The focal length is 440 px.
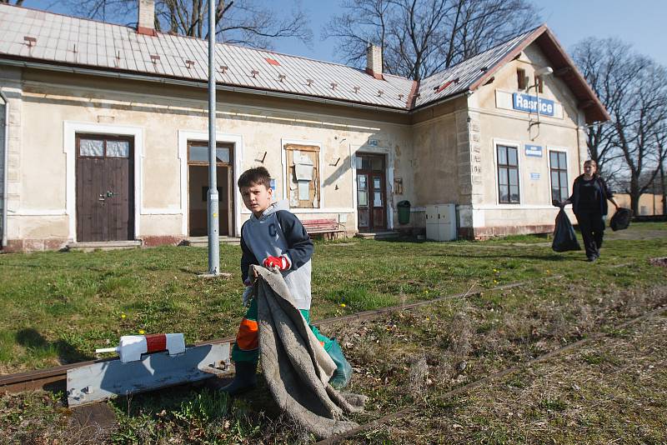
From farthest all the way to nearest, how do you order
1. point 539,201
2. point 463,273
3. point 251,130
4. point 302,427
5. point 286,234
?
point 539,201, point 251,130, point 463,273, point 286,234, point 302,427

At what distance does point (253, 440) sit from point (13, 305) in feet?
12.6

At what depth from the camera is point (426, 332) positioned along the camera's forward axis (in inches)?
175

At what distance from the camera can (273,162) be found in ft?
47.6

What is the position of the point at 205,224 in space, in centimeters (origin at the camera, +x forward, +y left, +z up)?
(2000, 584, -10)

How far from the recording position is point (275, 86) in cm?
1453

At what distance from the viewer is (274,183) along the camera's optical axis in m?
14.3

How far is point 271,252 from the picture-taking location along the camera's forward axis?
9.57 ft

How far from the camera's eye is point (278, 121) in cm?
1465

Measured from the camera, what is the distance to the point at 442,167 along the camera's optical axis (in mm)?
16359

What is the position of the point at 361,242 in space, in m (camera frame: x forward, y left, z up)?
(14.23, -0.91, -0.64)

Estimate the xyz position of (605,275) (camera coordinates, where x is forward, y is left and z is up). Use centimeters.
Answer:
(720, -447, -87)

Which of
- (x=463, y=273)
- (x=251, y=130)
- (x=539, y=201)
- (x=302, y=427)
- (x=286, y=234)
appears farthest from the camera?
(x=539, y=201)

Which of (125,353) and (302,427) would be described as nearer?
(302,427)

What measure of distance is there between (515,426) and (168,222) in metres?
11.9

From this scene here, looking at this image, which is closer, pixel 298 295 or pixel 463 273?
pixel 298 295

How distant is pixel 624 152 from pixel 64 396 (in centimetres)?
4611

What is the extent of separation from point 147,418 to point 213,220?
489cm

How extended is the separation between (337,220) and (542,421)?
518 inches

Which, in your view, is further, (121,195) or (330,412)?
(121,195)

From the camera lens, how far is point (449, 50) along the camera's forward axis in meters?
31.2

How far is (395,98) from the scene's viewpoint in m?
17.5

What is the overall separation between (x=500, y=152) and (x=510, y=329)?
1351cm
